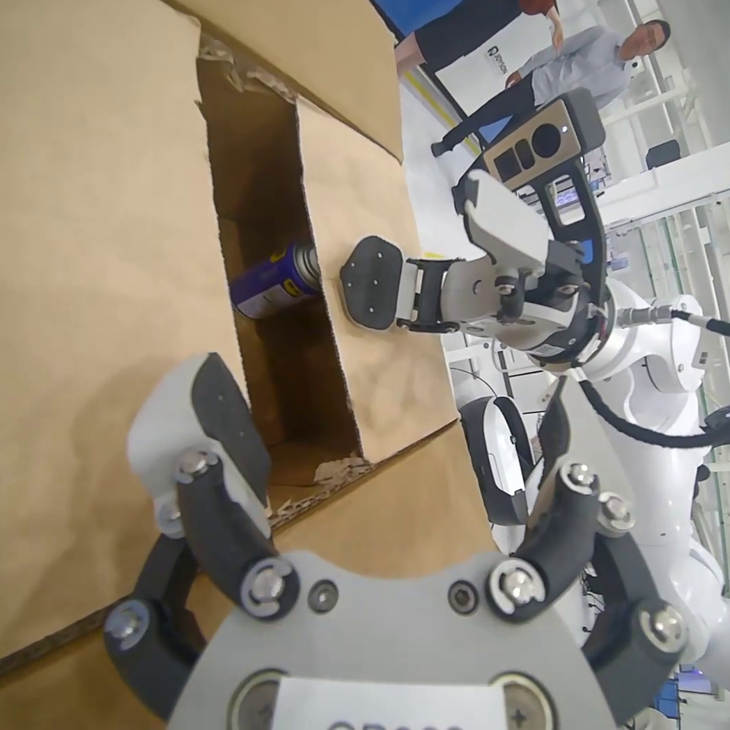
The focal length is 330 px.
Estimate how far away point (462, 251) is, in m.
2.95
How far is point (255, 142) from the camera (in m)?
0.23
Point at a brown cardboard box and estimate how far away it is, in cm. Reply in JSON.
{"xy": [53, 501], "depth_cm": 7.5}
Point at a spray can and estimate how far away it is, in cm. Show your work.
Pixel: (288, 278)
Endpoints: (266, 260), (286, 307)
Size in the image = √((286 − 266)² + (307 − 260)²) = 51 px
True size ≈ 3.8 cm
Distance = focal length × true size ÷ size in the image = 330 × 3.8 ÷ 51 = 24.6 cm
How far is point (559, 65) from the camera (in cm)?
209.1
